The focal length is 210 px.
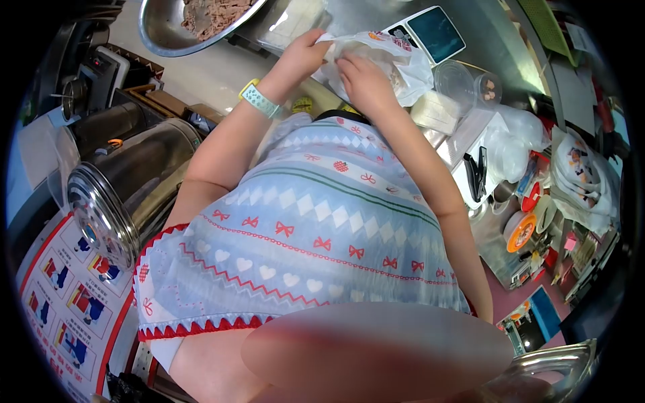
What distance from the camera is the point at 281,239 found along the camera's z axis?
18.2cm

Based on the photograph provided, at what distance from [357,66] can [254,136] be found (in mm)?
218

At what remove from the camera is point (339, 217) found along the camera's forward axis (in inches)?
8.17

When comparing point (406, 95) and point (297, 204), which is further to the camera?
point (406, 95)

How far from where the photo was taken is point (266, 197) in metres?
0.20

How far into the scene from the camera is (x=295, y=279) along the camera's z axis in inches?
6.62

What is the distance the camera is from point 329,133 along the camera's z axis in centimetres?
37.2

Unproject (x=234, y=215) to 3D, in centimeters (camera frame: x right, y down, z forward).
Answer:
(-8.8, 1.2, 19.8)

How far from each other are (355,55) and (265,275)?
0.38 meters

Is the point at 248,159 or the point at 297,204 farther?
the point at 248,159

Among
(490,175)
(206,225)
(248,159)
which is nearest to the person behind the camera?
(206,225)

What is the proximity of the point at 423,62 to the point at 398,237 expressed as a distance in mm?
333

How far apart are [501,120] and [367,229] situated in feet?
1.73

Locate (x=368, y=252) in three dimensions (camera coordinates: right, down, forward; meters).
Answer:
(0.048, 0.049, 0.200)

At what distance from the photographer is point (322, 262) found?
0.18 m

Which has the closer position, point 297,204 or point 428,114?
point 297,204

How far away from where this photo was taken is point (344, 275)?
181 millimetres

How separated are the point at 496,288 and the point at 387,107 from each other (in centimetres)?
163.1

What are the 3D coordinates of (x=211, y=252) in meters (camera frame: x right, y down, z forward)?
(-0.097, 0.044, 0.160)

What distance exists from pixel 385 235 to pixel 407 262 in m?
0.04

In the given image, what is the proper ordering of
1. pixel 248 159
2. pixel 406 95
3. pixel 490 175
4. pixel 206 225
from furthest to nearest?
pixel 490 175 > pixel 406 95 > pixel 248 159 > pixel 206 225

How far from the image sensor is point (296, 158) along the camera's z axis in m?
0.24

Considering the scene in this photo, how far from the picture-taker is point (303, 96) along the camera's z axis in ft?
3.73
